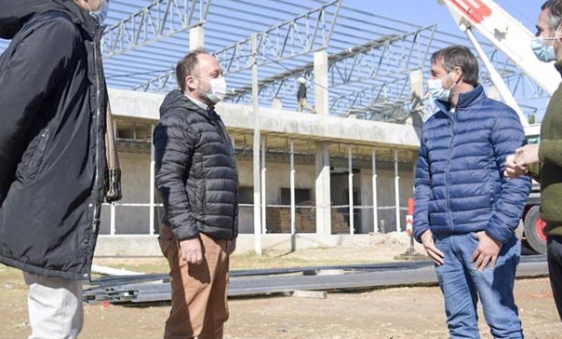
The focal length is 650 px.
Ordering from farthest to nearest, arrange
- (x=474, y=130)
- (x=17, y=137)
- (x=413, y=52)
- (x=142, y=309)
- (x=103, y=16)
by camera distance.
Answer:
1. (x=413, y=52)
2. (x=142, y=309)
3. (x=474, y=130)
4. (x=103, y=16)
5. (x=17, y=137)

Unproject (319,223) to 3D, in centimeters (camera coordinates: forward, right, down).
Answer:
(2211, 131, 184)

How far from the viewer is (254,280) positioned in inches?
347

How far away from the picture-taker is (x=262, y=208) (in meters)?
22.0

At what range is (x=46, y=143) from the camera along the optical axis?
2.58 m

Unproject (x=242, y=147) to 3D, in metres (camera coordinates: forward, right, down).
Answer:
(23.40, -1.38, -0.78)

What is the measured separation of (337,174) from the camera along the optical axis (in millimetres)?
28323

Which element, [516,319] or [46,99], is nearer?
[46,99]

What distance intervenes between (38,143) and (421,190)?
7.35 ft

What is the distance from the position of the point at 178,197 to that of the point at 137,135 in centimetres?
1741

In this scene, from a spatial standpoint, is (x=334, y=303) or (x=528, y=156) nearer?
(x=528, y=156)

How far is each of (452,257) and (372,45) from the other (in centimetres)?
2494

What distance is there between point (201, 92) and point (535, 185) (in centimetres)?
1274

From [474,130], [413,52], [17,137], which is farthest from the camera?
[413,52]

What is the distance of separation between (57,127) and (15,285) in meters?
8.29

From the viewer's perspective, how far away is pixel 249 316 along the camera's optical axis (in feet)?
23.3

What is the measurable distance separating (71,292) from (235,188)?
1335 mm

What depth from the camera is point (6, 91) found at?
250 cm

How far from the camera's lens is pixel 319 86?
79.4ft

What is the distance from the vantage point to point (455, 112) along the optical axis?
3738 millimetres

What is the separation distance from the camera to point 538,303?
8.07 meters

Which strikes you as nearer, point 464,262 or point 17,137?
point 17,137

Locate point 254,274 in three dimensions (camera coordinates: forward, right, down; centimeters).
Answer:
(1013, -41, 162)
